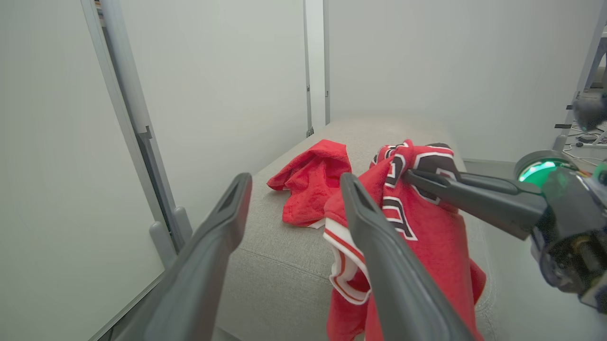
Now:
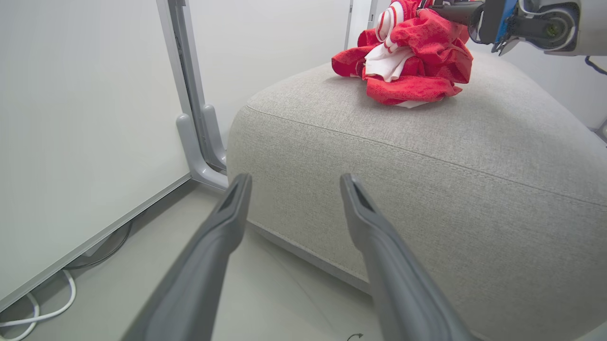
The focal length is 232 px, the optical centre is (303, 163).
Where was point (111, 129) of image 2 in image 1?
[90, 253]
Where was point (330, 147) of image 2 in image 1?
[257, 270]
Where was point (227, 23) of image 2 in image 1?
[191, 139]
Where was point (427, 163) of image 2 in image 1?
[323, 284]
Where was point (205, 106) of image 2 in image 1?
[175, 209]
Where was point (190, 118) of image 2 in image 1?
[162, 223]
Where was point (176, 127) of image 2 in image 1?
[149, 235]
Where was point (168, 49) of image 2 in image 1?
[139, 174]
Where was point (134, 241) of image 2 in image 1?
out of view
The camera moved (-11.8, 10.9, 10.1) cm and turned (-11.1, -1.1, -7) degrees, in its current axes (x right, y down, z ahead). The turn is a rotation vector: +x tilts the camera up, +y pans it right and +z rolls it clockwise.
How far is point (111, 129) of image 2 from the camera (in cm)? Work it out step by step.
In image 1: (90, 253)
Lens distortion: too large to triangulate
Estimated depth ≈ 42.7 cm
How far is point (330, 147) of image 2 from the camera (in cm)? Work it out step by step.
In image 1: (257, 270)
Lens distortion: small
Corrected for the turn = (257, 270) rotated by (11.1, 1.1, 7) degrees = (255, 214)
Disparity in x = 255 - 330 = -75 px
Pixels from centre = 255 - 303 = -48 px
Depth = (focal length × move right - pixels from centre × move ahead) / disparity = (232 × (-11.8) - (-48) × 10.1) / (-75) = (-2737.6 - (-484.8)) / (-75) = -2252.8 / (-75) = 30.0 cm
